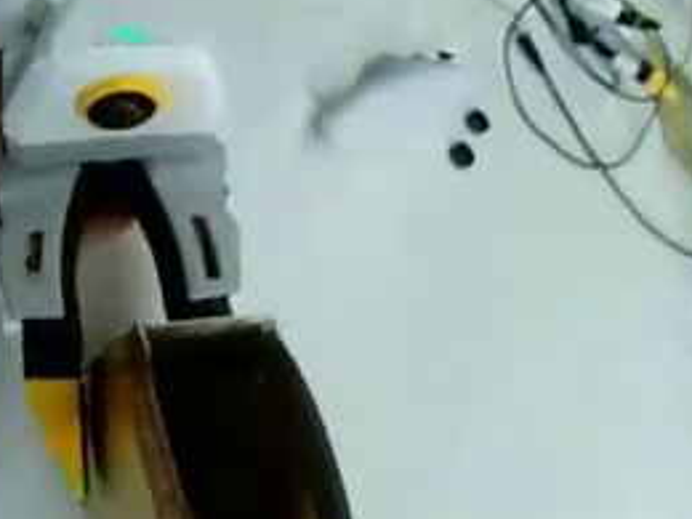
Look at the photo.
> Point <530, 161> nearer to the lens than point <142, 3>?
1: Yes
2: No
2
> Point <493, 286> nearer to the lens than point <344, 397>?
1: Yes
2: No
2
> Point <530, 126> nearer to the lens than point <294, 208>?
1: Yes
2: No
2
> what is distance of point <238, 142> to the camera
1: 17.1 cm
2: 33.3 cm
2
